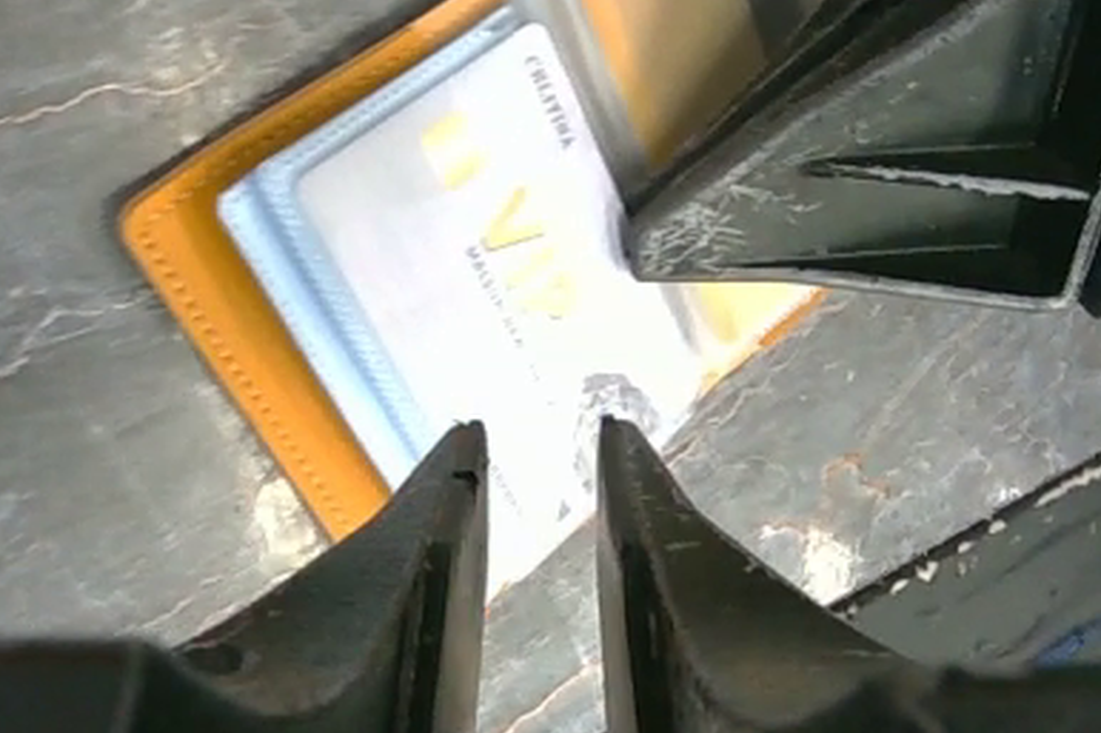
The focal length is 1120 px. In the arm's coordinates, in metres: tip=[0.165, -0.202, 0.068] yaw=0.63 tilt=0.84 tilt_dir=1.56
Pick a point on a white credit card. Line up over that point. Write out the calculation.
White credit card: pixel (469, 212)
Going straight down, the gripper lands at: (369, 367)
Offset right in the image ≈ 0.020 m
Offset up in the image ≈ 0.025 m
Image right, in the arm's axes = (cos(yaw), sin(yaw)) = (cos(0.63), sin(0.63)) = (0.808, 0.589)
Image up, in the arm's axes = (-sin(yaw), cos(yaw)) = (-0.589, 0.808)
Move = offset right × image right + offset up × image up = 0.020 × (0.808, 0.589) + 0.025 × (-0.589, 0.808) = (0.001, 0.032) m
Target = tip + move = (0.165, -0.202) + (0.001, 0.032) = (0.166, -0.170) m
Distance to move = √(0.001² + 0.032²) = 0.032 m
Lined up to begin with (within 0.02 m)? 0.032 ≥ 0.02, so no
